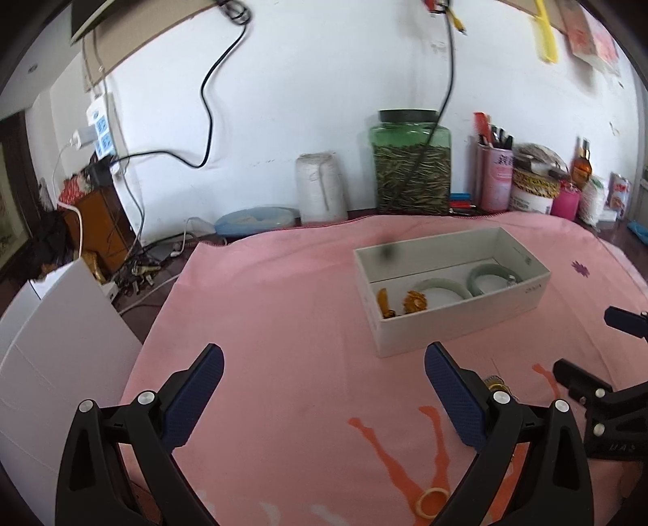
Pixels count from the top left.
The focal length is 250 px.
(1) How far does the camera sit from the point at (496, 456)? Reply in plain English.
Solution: The point at (496, 456) has a depth from the camera of 0.039m.
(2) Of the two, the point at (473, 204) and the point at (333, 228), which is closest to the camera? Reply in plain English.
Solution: Between the point at (473, 204) and the point at (333, 228), the one closer to the camera is the point at (333, 228).
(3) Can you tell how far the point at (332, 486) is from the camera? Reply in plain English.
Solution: The point at (332, 486) has a depth from the camera of 0.116m.
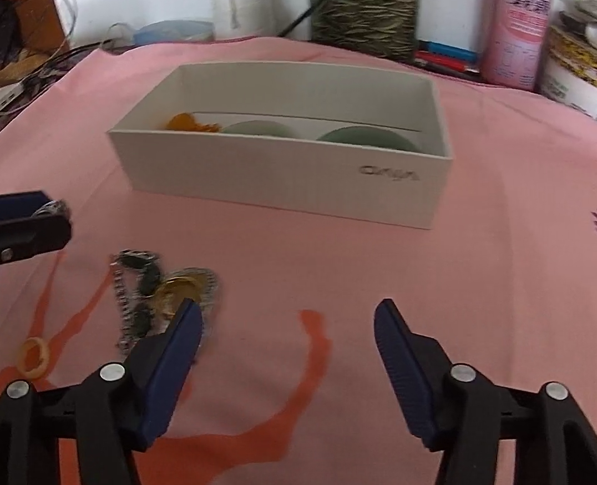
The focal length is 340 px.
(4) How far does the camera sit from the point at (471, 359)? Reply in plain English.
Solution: The point at (471, 359) has a depth from the camera of 0.123m.
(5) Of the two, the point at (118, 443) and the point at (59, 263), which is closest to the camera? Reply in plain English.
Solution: Between the point at (118, 443) and the point at (59, 263), the one closer to the camera is the point at (118, 443).
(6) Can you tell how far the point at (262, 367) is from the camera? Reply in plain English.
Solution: The point at (262, 367) has a depth from the camera of 0.130m.
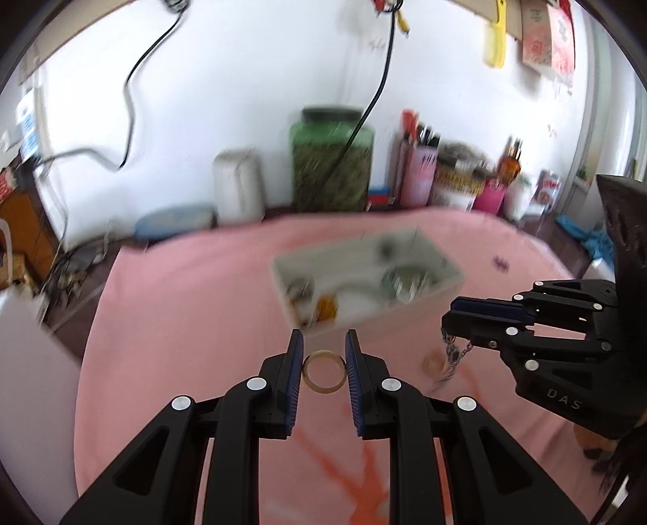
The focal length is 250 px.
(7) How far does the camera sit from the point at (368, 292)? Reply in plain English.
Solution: The point at (368, 292) has a depth from the camera of 0.269m.
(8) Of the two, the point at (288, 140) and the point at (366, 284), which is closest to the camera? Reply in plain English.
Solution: Between the point at (288, 140) and the point at (366, 284), the one closer to the camera is the point at (366, 284).
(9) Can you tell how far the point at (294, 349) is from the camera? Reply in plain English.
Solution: The point at (294, 349) has a depth from the camera of 0.103m.
